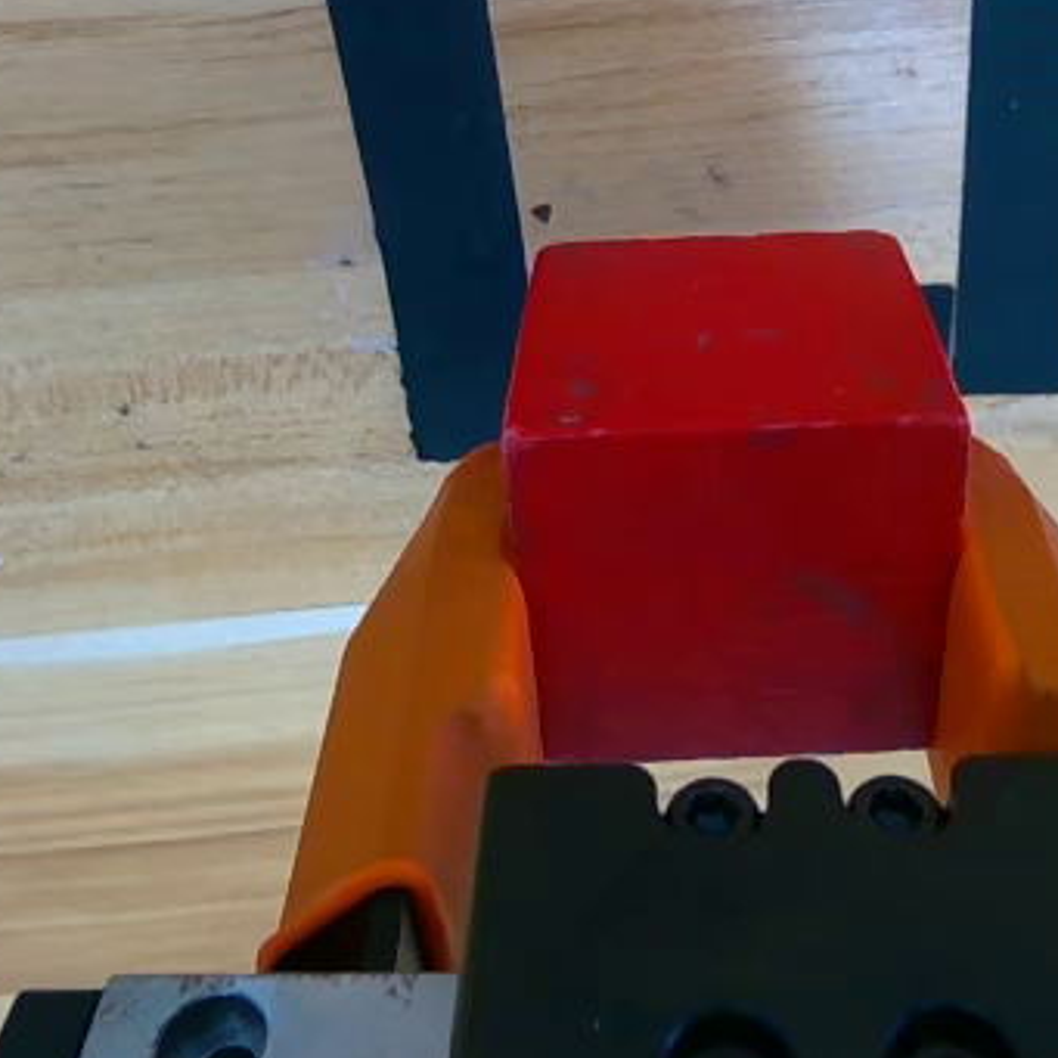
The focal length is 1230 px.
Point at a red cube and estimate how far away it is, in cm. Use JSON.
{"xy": [733, 420], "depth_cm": 10.3}
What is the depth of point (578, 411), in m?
0.11
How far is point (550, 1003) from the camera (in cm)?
6.4
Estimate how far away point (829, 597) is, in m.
0.11
